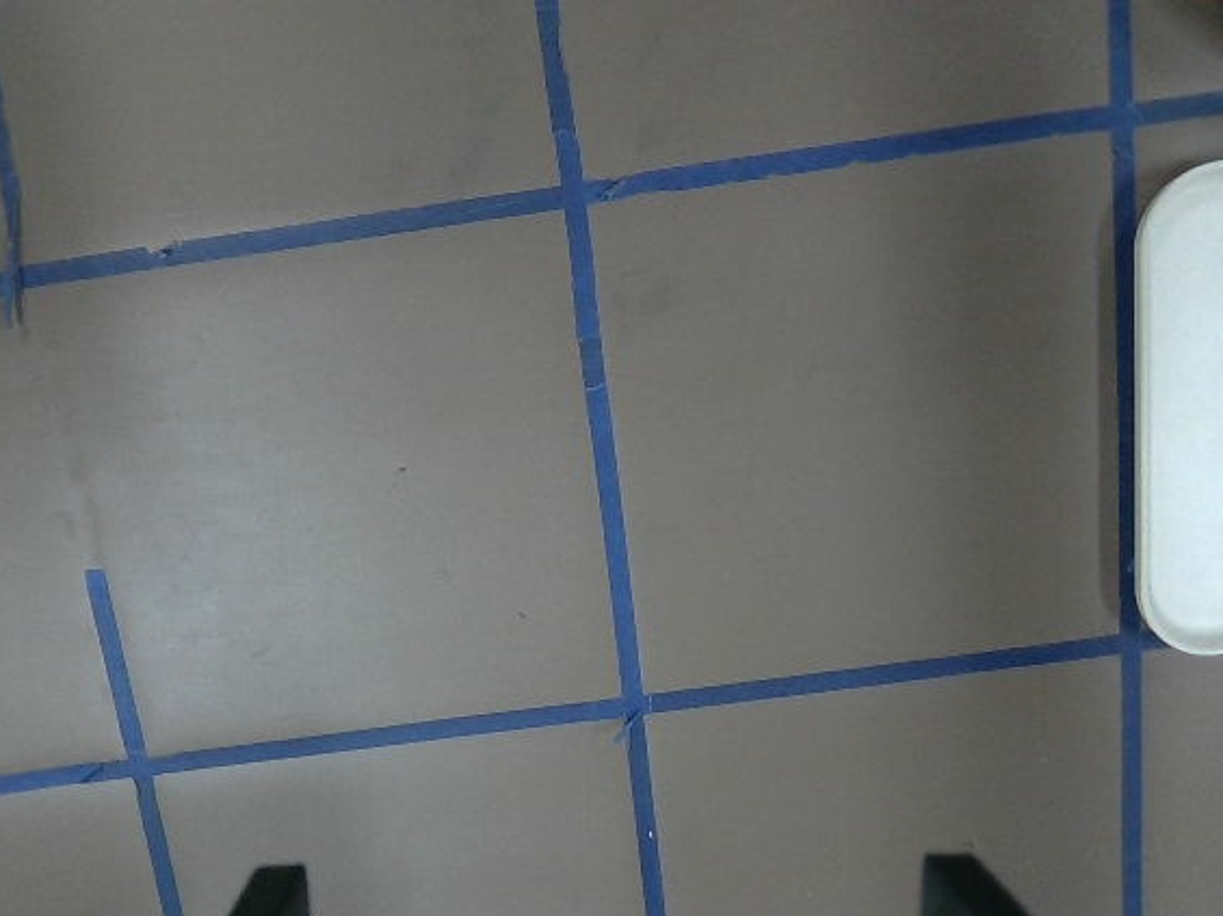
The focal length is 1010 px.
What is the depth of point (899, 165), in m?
0.437
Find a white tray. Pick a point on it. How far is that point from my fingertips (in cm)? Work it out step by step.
Where the fingertips would meet: at (608, 882), depth ≈ 16.0 cm
White tray: at (1182, 226), depth ≈ 43.8 cm
Forward = object depth − fingertip depth = 43.8 − 16.0 = 27.8 cm
Right of the fingertips ≈ 27.2 cm
Down from the fingertips ≈ -18.6 cm
Distance = √(forward² + right² + down²) = √(27.8² + 27.2² + (-18.6)²) = 43.1 cm
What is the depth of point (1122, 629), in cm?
47.9
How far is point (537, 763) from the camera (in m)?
0.498
